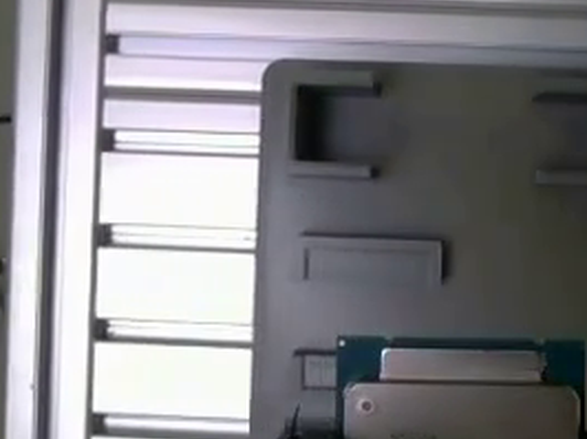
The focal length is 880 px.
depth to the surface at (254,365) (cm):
35.9
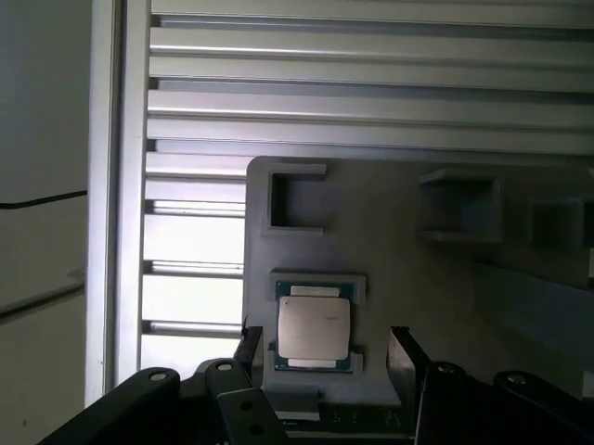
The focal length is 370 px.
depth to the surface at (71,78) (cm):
106.0
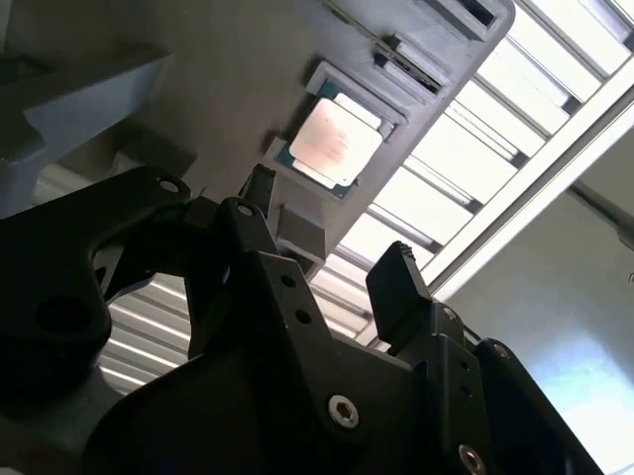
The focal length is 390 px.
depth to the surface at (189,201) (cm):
10.7
